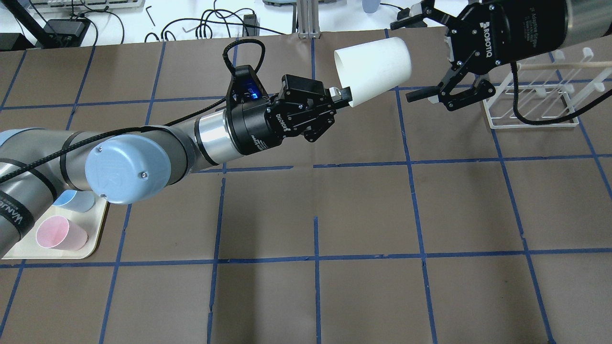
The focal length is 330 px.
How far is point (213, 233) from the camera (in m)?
0.826
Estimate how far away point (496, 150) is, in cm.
87.1
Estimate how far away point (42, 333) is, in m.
0.748
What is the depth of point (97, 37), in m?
1.238
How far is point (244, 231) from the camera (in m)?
0.824
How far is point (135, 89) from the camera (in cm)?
103.1
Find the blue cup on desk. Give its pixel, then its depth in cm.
(369, 6), 117.8 cm
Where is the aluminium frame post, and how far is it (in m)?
(308, 10), 0.972 m
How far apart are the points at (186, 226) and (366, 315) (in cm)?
47.7
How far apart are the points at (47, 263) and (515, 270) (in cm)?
109.9
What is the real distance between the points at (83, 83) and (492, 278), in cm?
126.1
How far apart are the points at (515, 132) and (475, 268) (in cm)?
39.6
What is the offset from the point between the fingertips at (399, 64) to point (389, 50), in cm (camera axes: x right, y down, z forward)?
-1.8, -1.0, -2.0
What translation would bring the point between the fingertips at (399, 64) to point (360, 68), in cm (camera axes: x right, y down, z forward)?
-5.4, 1.3, -2.3
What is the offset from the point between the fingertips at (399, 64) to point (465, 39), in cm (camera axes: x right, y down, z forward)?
6.8, -1.7, -3.5
